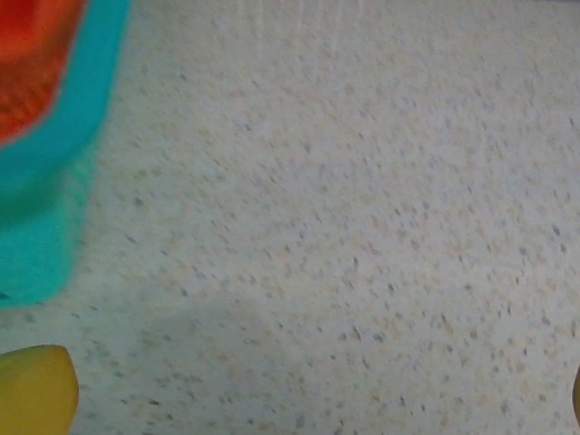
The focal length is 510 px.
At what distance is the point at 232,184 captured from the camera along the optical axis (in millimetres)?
260

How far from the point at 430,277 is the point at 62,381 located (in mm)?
172

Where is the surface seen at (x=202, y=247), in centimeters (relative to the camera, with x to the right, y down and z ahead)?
(-4.0, 1.4, 23.3)

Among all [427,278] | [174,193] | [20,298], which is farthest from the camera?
[174,193]

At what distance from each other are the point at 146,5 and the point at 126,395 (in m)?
0.292

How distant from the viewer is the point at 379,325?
21.3 centimetres

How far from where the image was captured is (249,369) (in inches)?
7.79

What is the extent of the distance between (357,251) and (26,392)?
0.171 m

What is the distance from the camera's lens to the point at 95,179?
0.255m

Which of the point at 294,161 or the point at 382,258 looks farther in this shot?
the point at 294,161

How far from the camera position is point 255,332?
0.682ft

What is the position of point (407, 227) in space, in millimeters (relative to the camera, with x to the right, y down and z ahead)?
(58, 5, 248)

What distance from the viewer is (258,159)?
273 mm

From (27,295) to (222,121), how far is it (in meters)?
0.140

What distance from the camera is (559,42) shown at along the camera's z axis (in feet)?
1.254

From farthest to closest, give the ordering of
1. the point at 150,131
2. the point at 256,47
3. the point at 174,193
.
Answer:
the point at 256,47
the point at 150,131
the point at 174,193

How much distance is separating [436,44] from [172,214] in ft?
0.789

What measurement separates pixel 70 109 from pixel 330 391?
0.440 feet

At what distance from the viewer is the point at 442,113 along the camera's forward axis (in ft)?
1.018

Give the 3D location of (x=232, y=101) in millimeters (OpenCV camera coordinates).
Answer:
(-35, -70, 304)

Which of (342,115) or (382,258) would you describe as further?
(342,115)

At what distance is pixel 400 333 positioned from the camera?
211mm

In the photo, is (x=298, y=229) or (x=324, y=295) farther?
(x=298, y=229)
